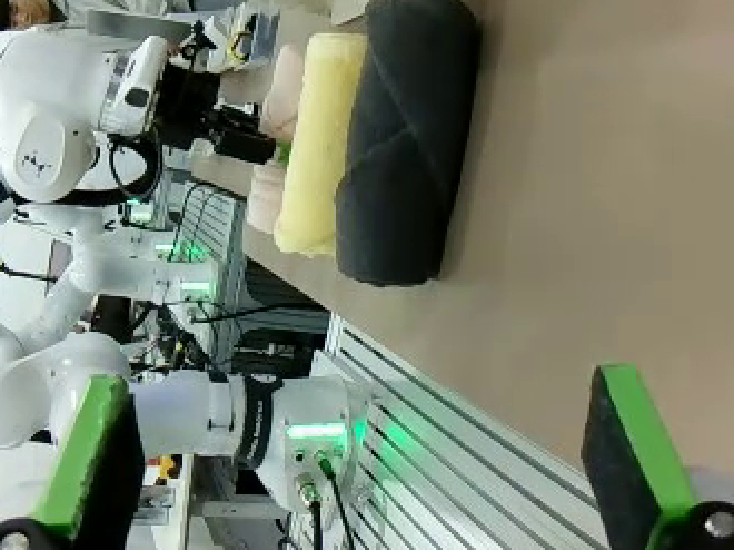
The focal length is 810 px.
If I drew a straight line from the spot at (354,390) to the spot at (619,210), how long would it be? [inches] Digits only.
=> 28.4
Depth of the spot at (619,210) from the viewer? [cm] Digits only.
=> 41.7
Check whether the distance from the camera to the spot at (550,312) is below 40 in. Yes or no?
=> Yes
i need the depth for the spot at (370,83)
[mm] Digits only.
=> 577
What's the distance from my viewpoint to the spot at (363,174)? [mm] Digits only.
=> 570
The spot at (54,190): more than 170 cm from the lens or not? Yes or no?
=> No
